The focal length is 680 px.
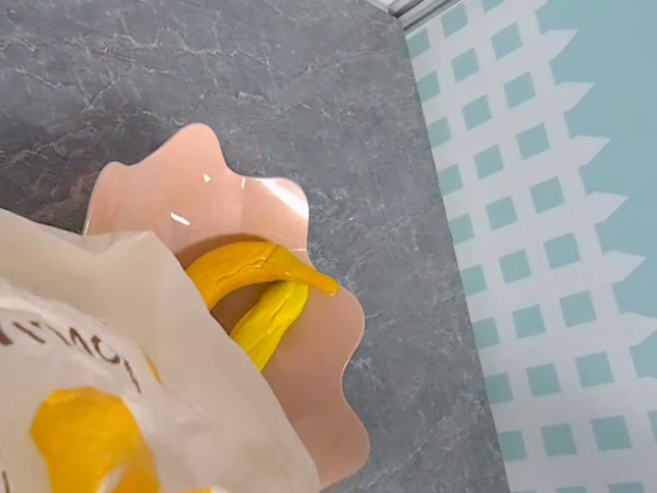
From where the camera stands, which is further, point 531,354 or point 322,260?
point 531,354

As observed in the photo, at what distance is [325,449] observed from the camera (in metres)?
0.503

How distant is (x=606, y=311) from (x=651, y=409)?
96 millimetres

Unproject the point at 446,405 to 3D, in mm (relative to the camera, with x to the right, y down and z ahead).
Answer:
(107, 149, 728)

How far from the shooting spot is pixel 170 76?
545 millimetres

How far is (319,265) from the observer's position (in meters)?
0.630

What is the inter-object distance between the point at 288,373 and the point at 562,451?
0.395 metres

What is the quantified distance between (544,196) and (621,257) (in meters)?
0.099

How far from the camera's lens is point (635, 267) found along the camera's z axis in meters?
0.791

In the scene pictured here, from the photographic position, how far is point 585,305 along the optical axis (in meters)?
0.810

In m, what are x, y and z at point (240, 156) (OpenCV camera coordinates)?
(-0.077, -0.070, 0.586)

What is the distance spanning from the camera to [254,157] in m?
0.603

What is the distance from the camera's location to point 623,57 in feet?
2.710

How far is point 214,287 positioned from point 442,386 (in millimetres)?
339

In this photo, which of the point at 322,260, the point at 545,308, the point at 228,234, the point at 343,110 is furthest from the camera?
the point at 545,308

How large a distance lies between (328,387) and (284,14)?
369mm

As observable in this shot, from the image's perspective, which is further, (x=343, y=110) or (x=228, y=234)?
(x=343, y=110)

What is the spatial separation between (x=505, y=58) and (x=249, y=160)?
0.419 m

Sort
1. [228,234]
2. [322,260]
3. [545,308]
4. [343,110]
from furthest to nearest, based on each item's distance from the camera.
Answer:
[545,308], [343,110], [322,260], [228,234]

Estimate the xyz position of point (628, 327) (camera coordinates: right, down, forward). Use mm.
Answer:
(277, 80, 785)

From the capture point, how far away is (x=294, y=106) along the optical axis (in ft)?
2.227

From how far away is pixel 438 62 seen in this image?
3.116 feet
